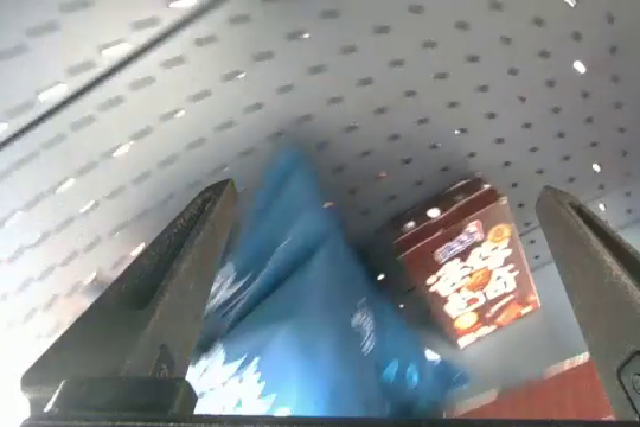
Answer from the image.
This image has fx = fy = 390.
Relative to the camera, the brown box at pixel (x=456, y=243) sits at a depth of 309 millimetres.
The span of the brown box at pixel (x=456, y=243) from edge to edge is 93 millimetres.
